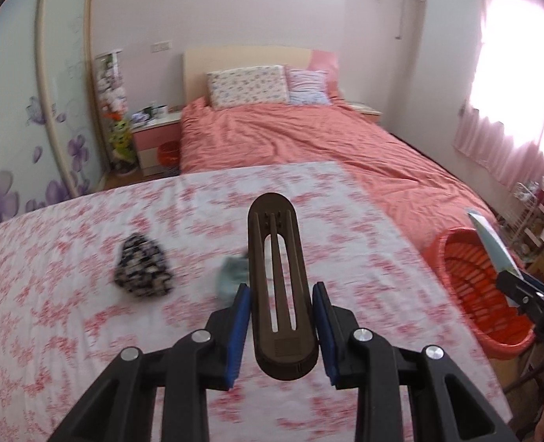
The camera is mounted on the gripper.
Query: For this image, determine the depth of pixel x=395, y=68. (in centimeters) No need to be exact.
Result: 224 cm
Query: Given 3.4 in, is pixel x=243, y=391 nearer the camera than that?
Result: no
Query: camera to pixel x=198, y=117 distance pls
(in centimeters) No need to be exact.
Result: 154 cm
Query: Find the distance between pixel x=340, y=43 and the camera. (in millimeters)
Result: 1936 mm
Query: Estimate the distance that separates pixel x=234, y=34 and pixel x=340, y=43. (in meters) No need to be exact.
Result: 1.09 m
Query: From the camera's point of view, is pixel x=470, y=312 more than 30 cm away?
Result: yes
